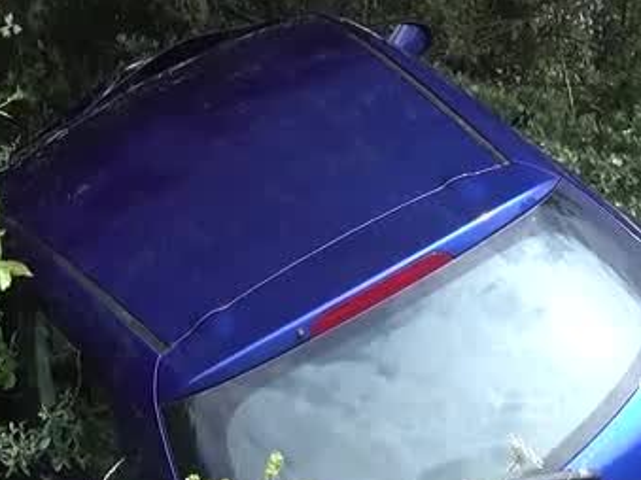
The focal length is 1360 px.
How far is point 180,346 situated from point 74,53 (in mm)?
4281

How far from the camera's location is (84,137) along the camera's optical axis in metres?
4.61

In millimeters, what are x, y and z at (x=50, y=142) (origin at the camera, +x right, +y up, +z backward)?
(-941, 339, -4736)

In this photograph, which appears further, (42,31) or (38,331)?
(42,31)

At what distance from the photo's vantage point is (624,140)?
686cm

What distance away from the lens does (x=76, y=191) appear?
13.9ft

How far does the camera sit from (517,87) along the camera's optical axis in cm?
768

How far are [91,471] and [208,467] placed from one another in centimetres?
56

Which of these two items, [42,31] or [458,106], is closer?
[458,106]

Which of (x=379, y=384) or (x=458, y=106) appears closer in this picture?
(x=379, y=384)

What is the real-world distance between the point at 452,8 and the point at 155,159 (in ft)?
13.0

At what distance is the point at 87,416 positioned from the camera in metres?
3.61

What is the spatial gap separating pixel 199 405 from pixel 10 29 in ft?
5.25

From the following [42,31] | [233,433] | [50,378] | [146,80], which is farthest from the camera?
[42,31]

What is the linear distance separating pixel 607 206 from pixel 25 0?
160 inches

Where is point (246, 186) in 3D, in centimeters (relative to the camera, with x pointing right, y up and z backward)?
(-21, 16, -393)

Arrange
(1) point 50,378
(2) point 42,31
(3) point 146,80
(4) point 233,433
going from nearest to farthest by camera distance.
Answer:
(4) point 233,433
(1) point 50,378
(3) point 146,80
(2) point 42,31

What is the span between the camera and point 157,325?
3513mm

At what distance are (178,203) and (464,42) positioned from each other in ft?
13.3

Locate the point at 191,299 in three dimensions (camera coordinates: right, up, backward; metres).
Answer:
(-0.34, -0.16, -3.55)

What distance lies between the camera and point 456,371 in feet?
10.7

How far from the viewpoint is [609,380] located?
3.29m

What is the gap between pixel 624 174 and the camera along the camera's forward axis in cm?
631
